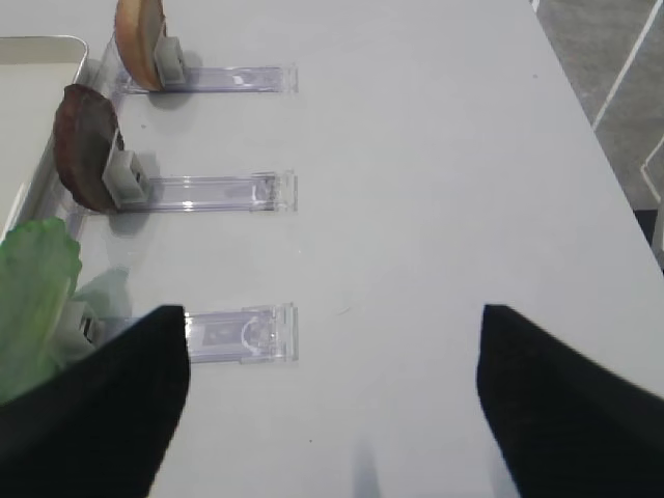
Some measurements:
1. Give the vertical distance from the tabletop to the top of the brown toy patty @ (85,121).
94 mm
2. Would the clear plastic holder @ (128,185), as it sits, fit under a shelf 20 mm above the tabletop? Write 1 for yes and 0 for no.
0
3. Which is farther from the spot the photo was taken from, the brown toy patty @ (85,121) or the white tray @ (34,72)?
The white tray
